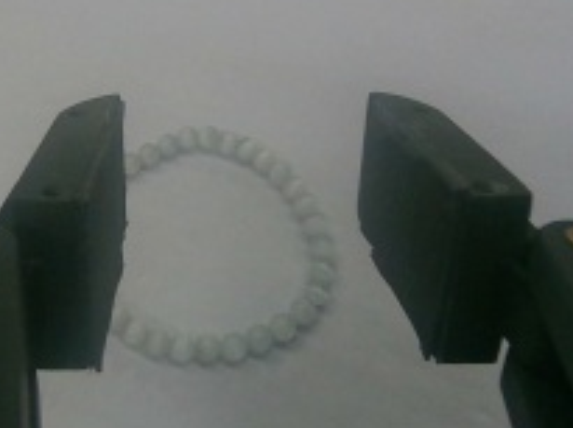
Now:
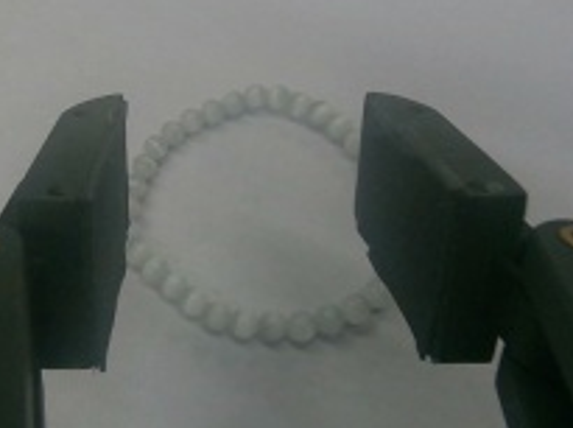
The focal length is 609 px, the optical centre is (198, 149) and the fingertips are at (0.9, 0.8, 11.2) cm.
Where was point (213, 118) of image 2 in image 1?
[169, 152]
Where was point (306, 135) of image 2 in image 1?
[248, 176]
